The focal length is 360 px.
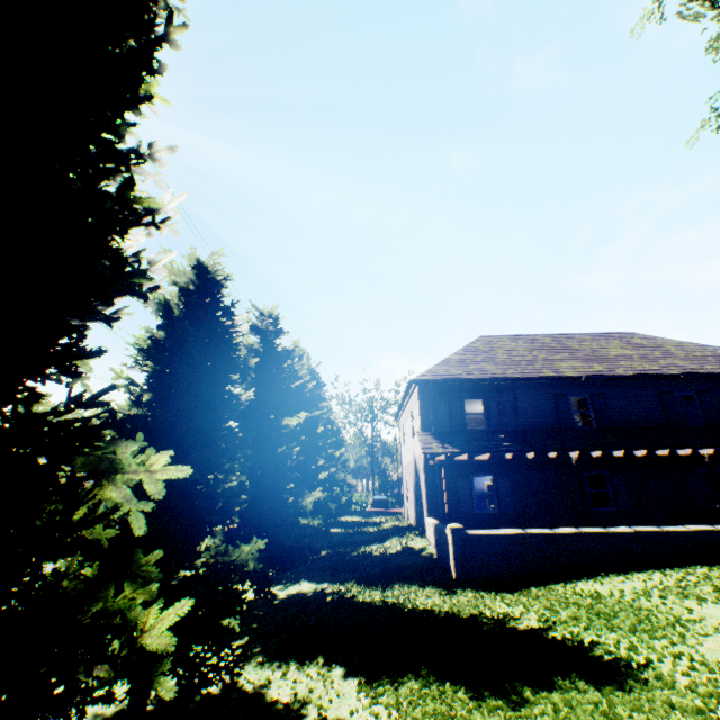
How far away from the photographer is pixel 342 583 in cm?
1251

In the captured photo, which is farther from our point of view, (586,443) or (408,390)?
(408,390)

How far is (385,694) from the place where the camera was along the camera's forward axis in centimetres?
602

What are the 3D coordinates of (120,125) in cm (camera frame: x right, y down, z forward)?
(-239, -235, 360)

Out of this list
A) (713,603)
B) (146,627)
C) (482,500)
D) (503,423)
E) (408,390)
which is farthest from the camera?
(482,500)

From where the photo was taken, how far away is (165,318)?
776 centimetres

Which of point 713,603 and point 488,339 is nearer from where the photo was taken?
point 713,603

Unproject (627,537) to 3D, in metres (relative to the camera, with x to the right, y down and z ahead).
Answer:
(7.89, 5.23, 10.63)

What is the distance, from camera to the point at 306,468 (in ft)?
56.9

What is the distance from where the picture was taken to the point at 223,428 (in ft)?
25.5

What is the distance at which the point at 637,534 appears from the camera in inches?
419

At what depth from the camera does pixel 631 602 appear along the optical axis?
7.87 metres

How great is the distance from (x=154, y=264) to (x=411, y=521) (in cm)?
2062

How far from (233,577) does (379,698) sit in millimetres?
3421

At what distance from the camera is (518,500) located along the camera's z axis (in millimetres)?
15711

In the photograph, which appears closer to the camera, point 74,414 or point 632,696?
point 74,414

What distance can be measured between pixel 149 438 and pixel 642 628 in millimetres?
9863

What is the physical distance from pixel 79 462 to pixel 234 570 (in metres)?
5.46

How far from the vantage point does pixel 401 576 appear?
12.1 meters

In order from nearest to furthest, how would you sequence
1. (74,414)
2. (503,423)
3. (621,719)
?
1. (74,414)
2. (621,719)
3. (503,423)

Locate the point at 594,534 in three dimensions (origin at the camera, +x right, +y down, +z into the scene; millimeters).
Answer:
(6953, 5186, 10672)

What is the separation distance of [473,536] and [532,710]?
5905mm

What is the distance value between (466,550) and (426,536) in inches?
200
